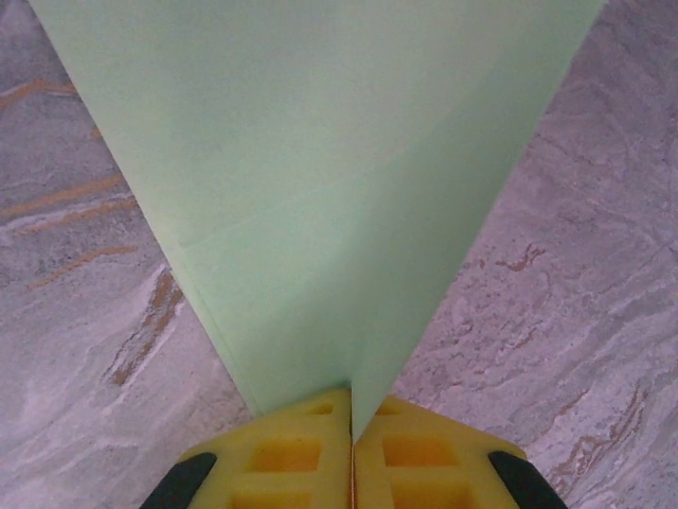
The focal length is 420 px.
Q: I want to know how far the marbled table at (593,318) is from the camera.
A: 120 millimeters
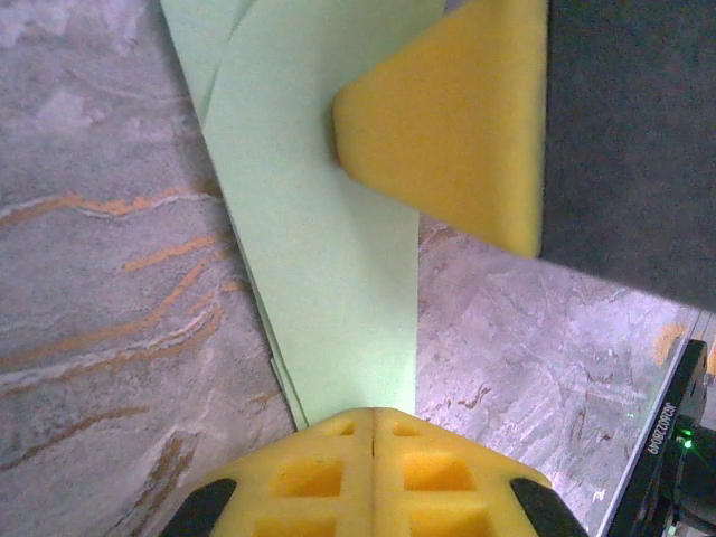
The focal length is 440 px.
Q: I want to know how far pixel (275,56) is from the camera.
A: 71 millimeters
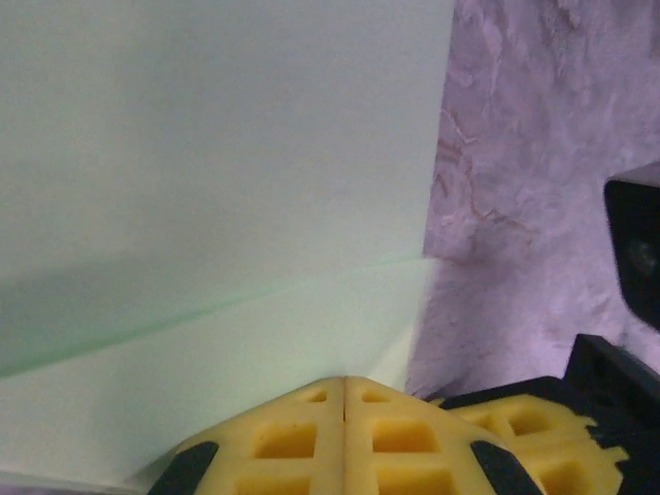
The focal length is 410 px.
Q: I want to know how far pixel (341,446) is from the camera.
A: 62 millimeters
